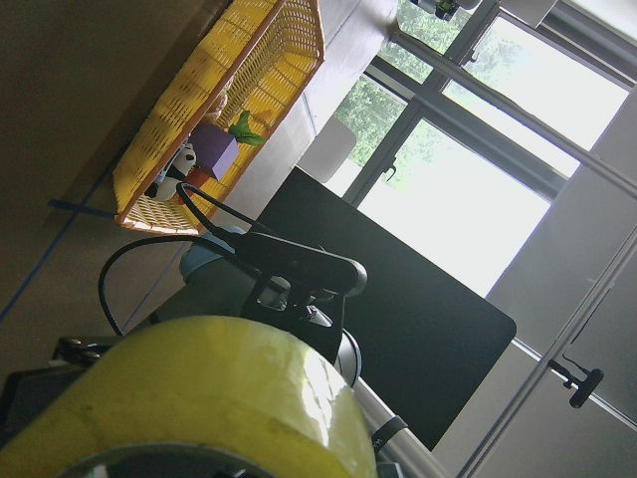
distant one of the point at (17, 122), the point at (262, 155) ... point at (262, 155)
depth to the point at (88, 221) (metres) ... 0.630
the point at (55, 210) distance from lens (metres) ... 0.554
